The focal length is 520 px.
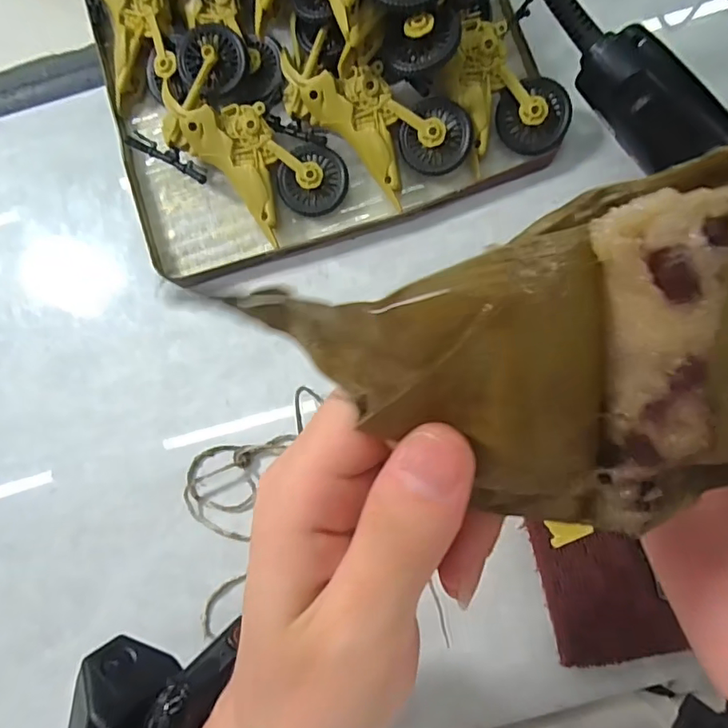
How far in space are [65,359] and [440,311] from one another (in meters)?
0.28

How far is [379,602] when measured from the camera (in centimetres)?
10.7

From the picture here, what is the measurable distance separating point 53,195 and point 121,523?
19.9cm

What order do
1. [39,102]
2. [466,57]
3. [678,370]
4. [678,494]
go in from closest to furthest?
[678,370], [678,494], [466,57], [39,102]

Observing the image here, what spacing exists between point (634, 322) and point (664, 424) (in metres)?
0.02

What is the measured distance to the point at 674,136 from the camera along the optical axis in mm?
233

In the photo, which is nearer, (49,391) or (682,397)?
(682,397)

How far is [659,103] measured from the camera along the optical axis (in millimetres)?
229

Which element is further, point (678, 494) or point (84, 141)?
point (84, 141)

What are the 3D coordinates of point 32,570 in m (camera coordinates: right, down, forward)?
(-0.177, 0.110, 0.282)

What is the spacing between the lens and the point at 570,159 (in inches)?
11.43

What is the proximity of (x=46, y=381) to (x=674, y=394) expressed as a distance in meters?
0.31

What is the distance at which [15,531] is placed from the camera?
0.930 feet

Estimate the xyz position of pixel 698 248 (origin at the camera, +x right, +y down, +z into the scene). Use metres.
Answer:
(0.059, -0.021, 0.090)

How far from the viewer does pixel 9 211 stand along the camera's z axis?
31.6cm

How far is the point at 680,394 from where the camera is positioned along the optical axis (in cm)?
10.0

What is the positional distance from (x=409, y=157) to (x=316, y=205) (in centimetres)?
5.7

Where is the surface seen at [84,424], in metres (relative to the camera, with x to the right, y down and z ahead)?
(-0.157, 0.034, 0.294)

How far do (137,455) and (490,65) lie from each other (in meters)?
0.28

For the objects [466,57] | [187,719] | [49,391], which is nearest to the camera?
[187,719]

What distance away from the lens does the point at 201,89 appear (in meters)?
0.28

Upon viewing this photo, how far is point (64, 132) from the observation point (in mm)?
321

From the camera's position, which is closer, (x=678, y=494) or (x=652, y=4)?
(x=678, y=494)
